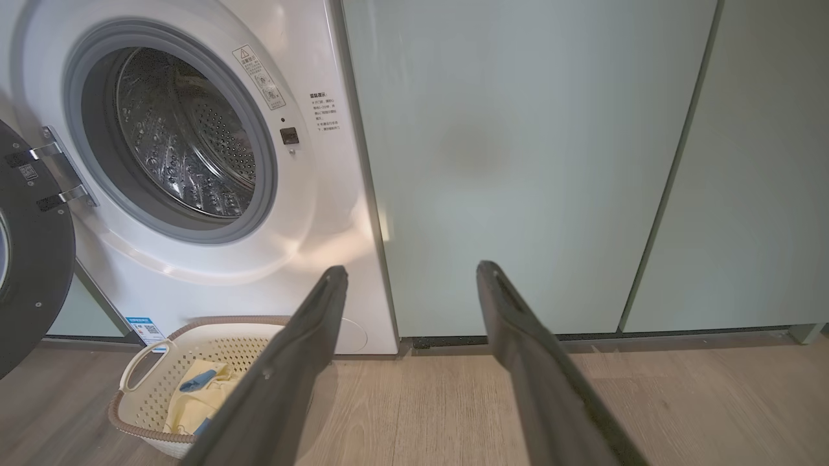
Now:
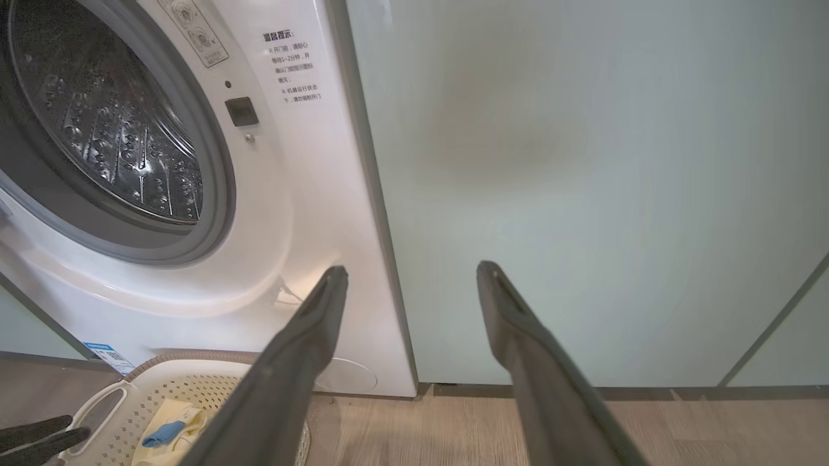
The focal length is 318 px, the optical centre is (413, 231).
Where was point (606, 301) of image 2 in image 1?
[520, 259]
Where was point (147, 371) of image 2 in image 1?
[183, 334]
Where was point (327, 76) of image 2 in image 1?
[344, 117]
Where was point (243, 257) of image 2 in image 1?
[275, 235]
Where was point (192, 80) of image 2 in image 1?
[260, 116]
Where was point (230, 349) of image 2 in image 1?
[254, 314]
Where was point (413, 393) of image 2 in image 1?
[395, 351]
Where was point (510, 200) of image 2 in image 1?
[449, 188]
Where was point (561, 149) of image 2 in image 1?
[474, 157]
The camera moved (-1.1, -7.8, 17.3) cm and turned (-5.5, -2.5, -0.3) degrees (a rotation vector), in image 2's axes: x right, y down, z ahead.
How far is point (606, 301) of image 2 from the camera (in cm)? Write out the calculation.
Same point in image 1: (520, 259)
Lens distortion: small
Without the rotation = (520, 259) rotated by (5.5, 2.5, 0.3) degrees = (535, 229)
Parallax in y = 229 - 301 = -72 px
Pixels from centre = 229 - 231 = -2 px
Depth = (focal length * move down - pixels from centre * move ahead) / parallax = (318 * (-7.8) - (-2) * 17.3) / (-72) = (-2480.4 - (-34.6)) / (-72) = -2445.8 / (-72) = 34.0 cm
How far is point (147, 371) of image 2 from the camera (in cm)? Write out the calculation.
Same point in image 1: (183, 334)
Lens distortion: too large to triangulate
Depth ~ 47.1 cm
